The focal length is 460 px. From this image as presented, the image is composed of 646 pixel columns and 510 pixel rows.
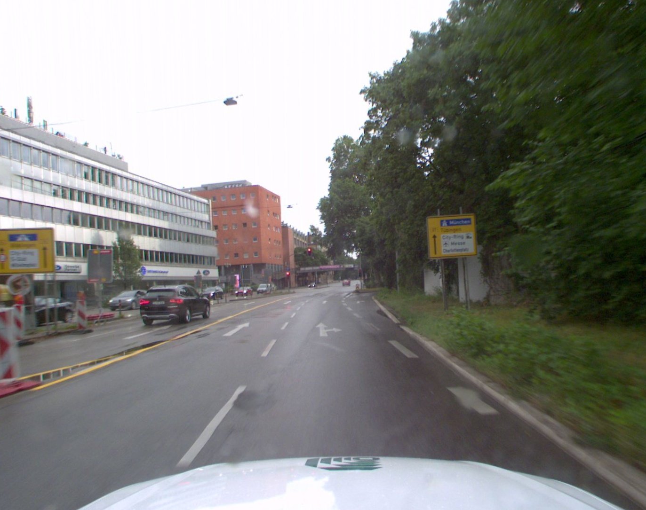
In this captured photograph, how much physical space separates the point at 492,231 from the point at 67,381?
48.1 feet

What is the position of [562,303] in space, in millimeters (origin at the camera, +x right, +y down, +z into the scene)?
(5914, 1202, 11078)

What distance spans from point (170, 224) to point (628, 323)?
67.3 metres

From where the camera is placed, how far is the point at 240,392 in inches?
253

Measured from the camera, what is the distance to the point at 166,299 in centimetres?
1826

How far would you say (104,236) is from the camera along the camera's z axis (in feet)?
184

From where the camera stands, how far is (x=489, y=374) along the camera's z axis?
6771mm

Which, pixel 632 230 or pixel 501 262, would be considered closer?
pixel 632 230

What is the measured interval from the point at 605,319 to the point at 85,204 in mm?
55195

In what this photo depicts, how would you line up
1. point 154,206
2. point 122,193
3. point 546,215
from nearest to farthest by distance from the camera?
point 546,215, point 122,193, point 154,206

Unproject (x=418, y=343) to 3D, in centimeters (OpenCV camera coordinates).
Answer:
(243, 227, 1152)

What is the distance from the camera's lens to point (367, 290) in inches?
2835

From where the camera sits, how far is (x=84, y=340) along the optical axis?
14.0m

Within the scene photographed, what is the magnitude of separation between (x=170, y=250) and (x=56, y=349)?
59835 mm

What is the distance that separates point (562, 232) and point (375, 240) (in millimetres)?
36688

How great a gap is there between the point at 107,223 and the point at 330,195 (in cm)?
3387

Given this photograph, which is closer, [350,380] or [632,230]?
[632,230]

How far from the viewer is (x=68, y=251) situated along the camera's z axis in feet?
52.7

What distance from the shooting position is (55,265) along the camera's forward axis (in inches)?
606

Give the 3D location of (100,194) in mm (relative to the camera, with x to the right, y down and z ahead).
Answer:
(-29124, -7651, 61341)

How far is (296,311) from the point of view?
24790 millimetres

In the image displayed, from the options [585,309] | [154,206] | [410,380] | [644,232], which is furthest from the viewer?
[154,206]

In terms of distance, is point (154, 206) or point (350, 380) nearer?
point (350, 380)
